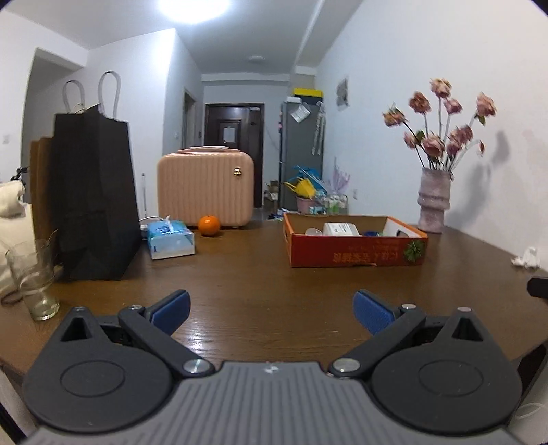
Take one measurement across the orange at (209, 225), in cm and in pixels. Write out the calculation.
Real size ≈ 6.4 cm
Edges: (198, 225), (220, 225)
Size in the image = 220 - 198 = 22 px
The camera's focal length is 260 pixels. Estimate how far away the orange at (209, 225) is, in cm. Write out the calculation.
Distance = focal length × real size / size in the image = 260 × 6.4 / 22 = 75.6 cm
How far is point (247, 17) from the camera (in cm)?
221.6
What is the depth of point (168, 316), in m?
0.108
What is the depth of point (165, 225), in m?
0.558
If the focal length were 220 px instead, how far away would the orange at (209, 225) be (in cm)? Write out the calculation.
Distance = focal length × real size / size in the image = 220 × 6.4 / 22 = 64.0 cm
